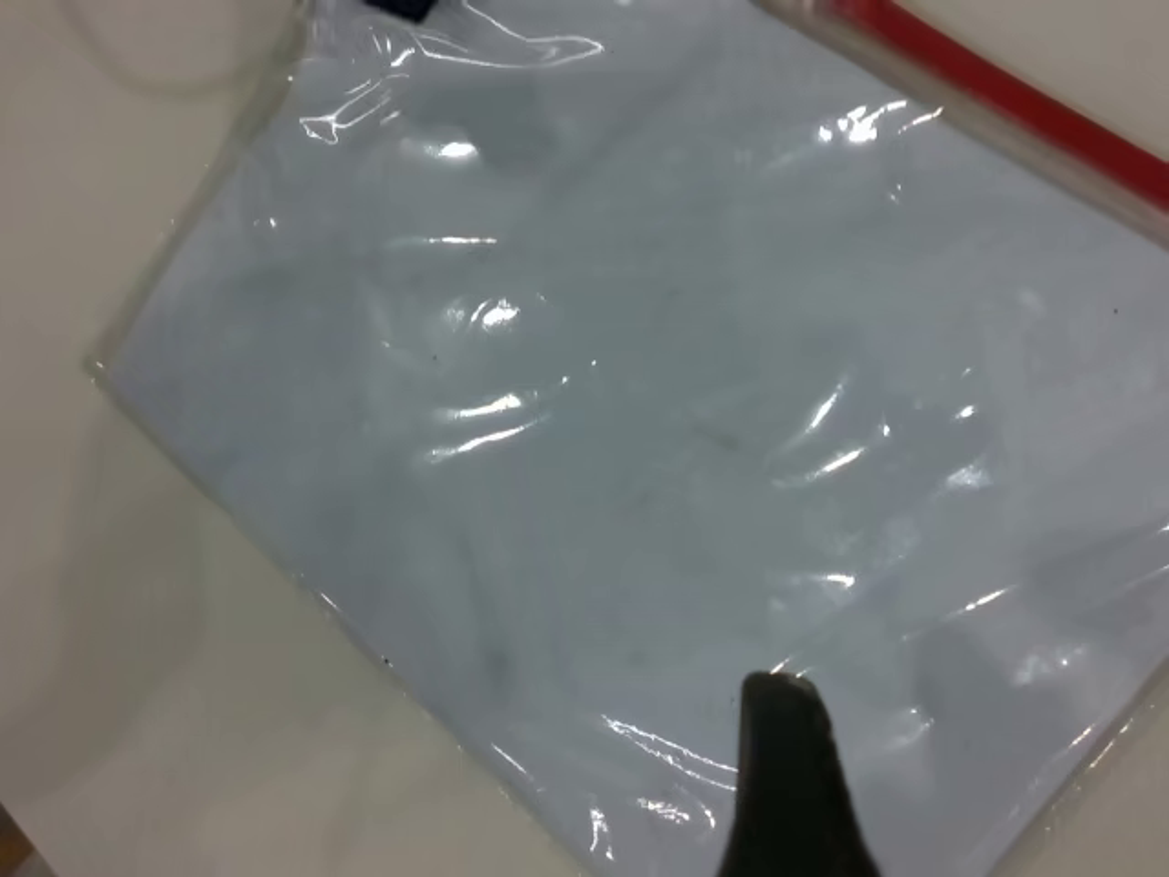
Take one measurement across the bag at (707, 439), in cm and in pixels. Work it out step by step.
Real size ≈ 31.2 cm
Opposite edges: (227, 145), (1135, 702)
Size in the image = √((1135 - 227)² + (702 - 145)²) = 1065 px
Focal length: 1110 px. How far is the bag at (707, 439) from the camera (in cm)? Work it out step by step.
Depth = focal length · real size / size in the image = 1110 · 31.2 / 1065 = 32.5 cm
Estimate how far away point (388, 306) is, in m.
0.34
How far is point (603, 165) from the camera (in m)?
0.32
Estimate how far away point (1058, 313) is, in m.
0.28
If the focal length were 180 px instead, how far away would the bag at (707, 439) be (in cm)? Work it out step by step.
Depth = focal length · real size / size in the image = 180 · 31.2 / 1065 = 5.3 cm
